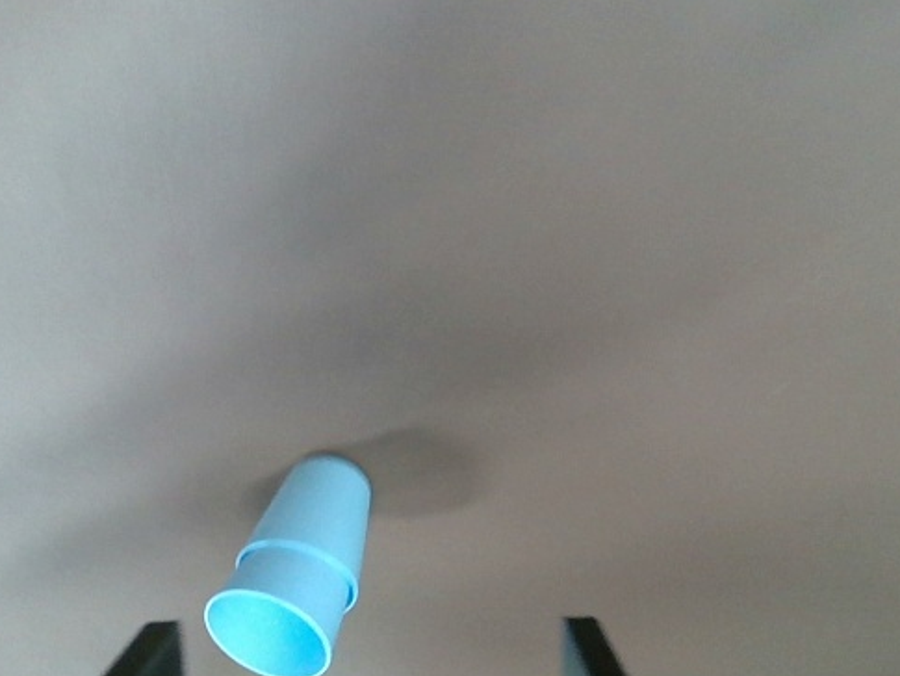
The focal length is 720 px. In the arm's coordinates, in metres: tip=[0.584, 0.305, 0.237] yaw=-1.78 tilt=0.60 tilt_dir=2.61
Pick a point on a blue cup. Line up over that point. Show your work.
Blue cup: at (294, 565)
Spot straight below the gripper: (501, 188)
Offset right in the picture ≈ -0.091 m
Offset up in the picture ≈ -0.183 m
Picture right, in the arm's axes = (cos(yaw), sin(yaw)) = (cos(-1.78), sin(-1.78)) = (-0.208, -0.978)
Picture up, in the arm's axes = (-sin(yaw), cos(yaw)) = (0.978, -0.208)
Move = offset right · picture right + offset up · picture up = -0.091 · (-0.208, -0.978) + (-0.183) · (0.978, -0.208) = (-0.160, 0.127) m
Goal = tip + move = (0.584, 0.305) + (-0.160, 0.127) = (0.424, 0.432) m
Length of the move = √((-0.160)² + 0.127²) = 0.204 m
Lined up before the move (within 0.02 m)? 0.204 ≥ 0.02, so no
